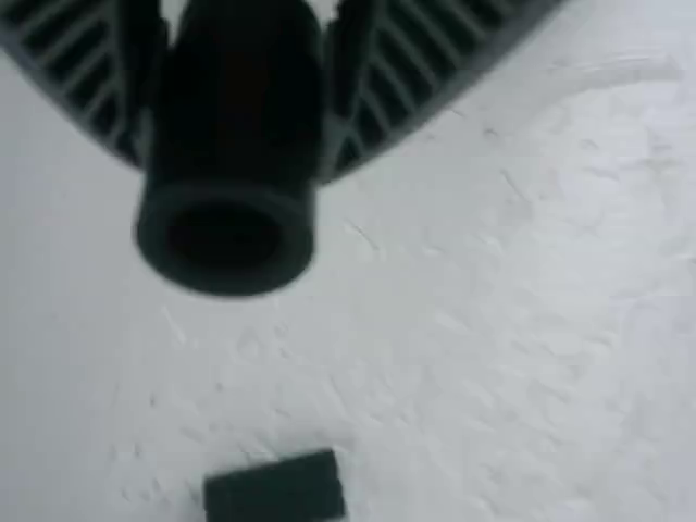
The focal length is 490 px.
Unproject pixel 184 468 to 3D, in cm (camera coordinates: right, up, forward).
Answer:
(-8.7, -11.9, 27.6)

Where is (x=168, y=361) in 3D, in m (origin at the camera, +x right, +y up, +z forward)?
(-0.097, -0.061, 0.277)

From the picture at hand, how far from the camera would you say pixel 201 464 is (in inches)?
10.82

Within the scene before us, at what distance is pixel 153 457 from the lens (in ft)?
0.911

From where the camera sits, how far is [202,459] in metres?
0.275

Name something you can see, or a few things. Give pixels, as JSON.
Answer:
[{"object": "black cylindrical sleeve", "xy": [226, 207]}, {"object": "loose black sleeve", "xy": [274, 489]}]

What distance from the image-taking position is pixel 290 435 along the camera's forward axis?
27.0 cm

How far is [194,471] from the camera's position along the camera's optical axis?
0.275 meters

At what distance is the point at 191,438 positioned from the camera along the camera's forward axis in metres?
0.276

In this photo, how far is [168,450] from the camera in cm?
27.7

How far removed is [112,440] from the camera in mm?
280
